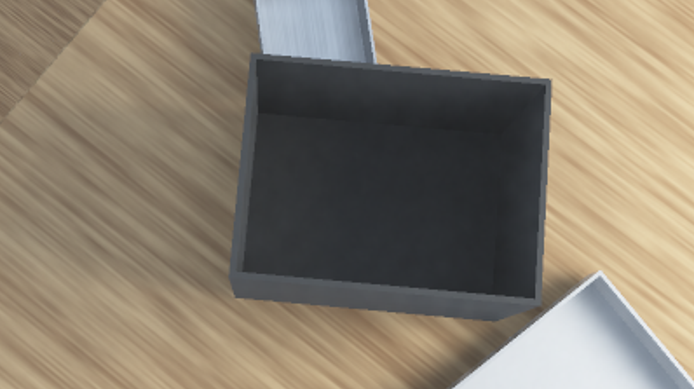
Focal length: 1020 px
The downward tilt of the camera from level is 78°.
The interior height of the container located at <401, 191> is 101 millimetres.
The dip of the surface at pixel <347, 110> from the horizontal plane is 90°.
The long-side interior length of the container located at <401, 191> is 153 millimetres.
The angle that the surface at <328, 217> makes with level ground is 0°.
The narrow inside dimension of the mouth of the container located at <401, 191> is 113 millimetres.
